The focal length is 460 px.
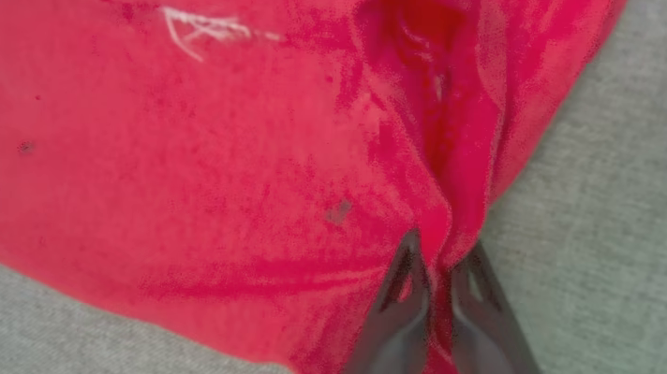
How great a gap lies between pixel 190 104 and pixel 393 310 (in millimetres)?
68

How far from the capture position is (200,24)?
0.363 feet

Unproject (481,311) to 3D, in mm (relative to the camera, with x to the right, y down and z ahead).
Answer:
(24, 21, 72)

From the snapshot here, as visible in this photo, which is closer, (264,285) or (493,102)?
(493,102)

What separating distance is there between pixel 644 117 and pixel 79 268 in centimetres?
13.5

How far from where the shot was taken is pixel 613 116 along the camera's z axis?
0.084m

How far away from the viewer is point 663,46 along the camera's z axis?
8.1 cm

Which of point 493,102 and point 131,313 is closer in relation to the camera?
point 493,102

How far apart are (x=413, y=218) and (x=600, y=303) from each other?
4.3cm

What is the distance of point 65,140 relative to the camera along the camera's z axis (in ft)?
0.408

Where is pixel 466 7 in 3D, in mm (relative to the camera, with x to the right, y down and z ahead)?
(26, -36, 90)

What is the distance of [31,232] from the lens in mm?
129

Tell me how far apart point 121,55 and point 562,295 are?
113mm

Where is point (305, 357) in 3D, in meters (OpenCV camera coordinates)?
(-0.006, 0.039, 0.106)

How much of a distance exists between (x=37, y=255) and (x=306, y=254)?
0.232ft

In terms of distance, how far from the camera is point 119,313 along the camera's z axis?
122 mm

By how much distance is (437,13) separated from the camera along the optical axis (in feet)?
0.305

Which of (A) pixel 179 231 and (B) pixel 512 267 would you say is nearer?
(B) pixel 512 267

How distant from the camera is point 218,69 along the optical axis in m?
0.110

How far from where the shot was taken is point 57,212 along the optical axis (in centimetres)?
12.6
